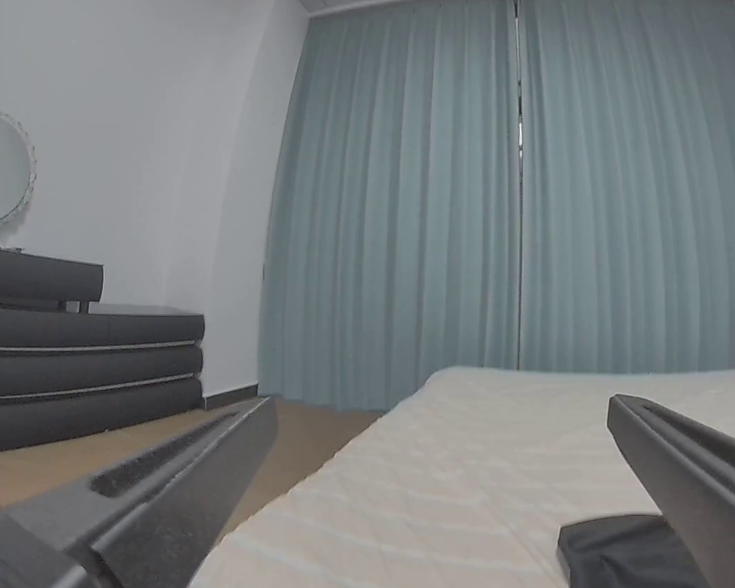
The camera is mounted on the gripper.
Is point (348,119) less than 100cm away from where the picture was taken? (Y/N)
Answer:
N.
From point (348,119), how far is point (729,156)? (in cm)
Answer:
About 244cm.
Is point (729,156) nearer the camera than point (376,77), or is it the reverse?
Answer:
Point (729,156).
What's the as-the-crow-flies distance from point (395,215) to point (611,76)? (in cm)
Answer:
About 160cm.
